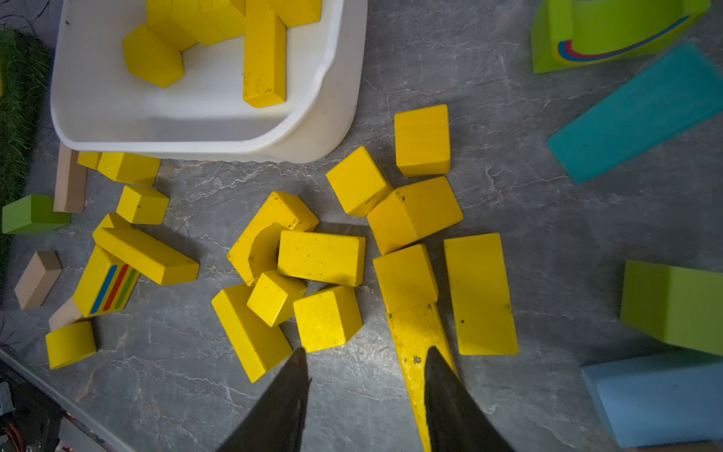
Please tell me the depth of the long yellow bar at pixel x=410, y=340 as seen from the camera. Report lengths in inches. -> 5.9
camera distance: the point at x=320, y=22 less than the point at x=281, y=125? -> no
How far is the point at x=258, y=225 from where the picture was taken in inches? -> 6.8
Where along the depth axis is the point at x=609, y=423, counting from the camera in inches? -> 4.8
Work out how far the point at x=356, y=159 is from the camera's viewpoint. Report lengths in inches. -> 6.0
